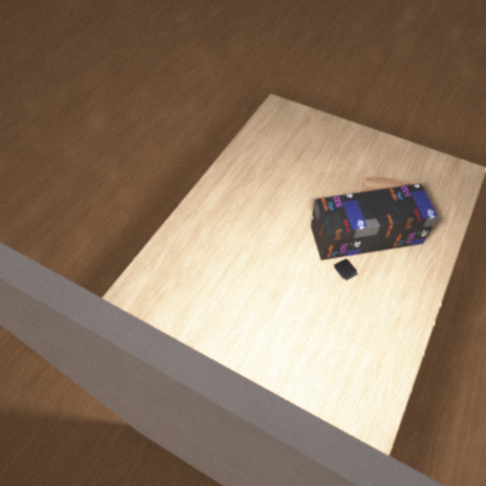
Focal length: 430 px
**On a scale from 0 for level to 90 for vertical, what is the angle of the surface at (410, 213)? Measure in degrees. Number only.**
0

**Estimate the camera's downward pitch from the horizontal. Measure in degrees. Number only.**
56

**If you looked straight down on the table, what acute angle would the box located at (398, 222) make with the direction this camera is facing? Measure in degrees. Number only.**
84

